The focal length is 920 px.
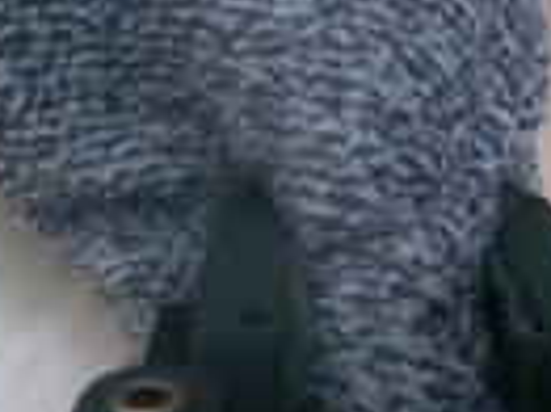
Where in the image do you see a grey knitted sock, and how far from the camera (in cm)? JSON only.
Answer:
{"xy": [283, 73], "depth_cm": 7.6}

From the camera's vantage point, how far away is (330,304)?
7.8 cm

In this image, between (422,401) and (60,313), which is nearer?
(422,401)

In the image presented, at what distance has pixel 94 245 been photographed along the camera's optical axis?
0.092 metres

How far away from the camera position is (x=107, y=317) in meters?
0.129

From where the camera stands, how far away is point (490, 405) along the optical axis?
0.254 ft

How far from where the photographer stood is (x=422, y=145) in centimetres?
8.1

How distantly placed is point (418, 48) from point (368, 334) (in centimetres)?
2.6

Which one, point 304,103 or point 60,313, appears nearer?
point 304,103

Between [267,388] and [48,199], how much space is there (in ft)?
0.104

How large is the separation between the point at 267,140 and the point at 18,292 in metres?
0.061

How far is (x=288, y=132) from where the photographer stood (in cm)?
7.7

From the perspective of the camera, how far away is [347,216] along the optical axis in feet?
0.259

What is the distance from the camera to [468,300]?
81mm

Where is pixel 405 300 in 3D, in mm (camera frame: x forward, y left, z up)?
(77, -11, -8)

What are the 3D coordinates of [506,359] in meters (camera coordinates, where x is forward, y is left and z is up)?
(0.077, -0.020, -0.013)

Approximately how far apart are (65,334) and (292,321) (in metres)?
0.064
